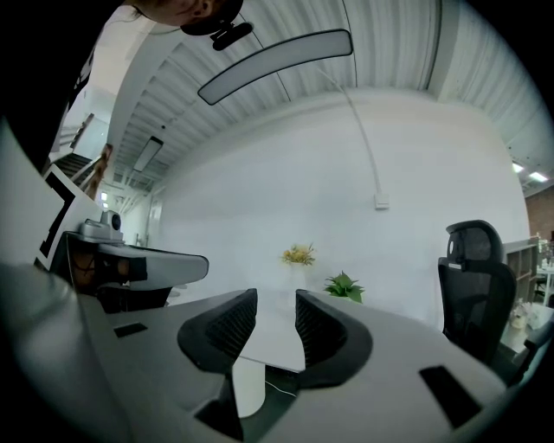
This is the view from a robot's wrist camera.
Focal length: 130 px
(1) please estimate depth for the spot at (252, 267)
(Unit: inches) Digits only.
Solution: 36.9
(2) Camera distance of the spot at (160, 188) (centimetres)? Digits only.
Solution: 230.9
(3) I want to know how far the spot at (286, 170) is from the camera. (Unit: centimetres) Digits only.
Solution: 96.7
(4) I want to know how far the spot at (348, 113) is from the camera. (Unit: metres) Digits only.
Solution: 0.818
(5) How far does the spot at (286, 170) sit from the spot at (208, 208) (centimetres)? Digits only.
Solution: 90.2
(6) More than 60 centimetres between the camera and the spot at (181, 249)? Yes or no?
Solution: yes
